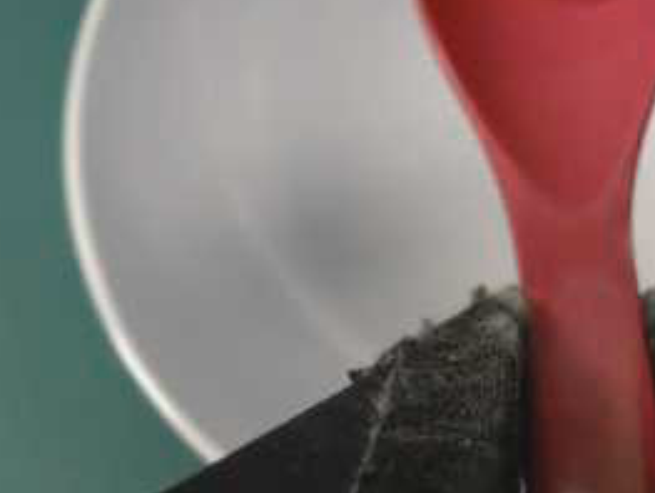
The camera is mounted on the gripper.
**Camera distance of the point at (312, 18)?**
The depth is 11.3 inches.

**Estimate depth: the point at (202, 128).**
Maybe 10.6 inches.

**The point at (422, 247) — depth?**
It's roughly 11.2 inches from the lens.

**Tell me the distance between the camera and the point at (153, 100).**
The depth is 10.3 inches.

